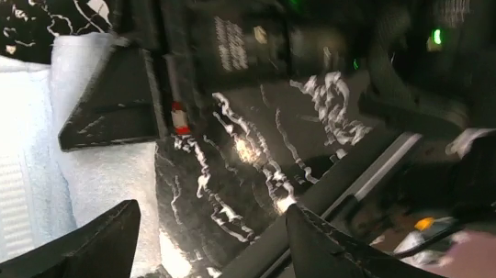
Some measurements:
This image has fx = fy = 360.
Give me the side offset to the towel at pixel (104,176), measured from the fingertips.
Options: 0.082 metres right | 0.082 metres left
0.082 metres left
you're the gripper. is the label at pixel (229,32) less than 0.2 metres from your fingertips?
Options: No | Yes
Yes
Say the depth of the towel at pixel (104,176).
Options: 0.554 metres | 0.263 metres | 0.382 metres
0.263 metres
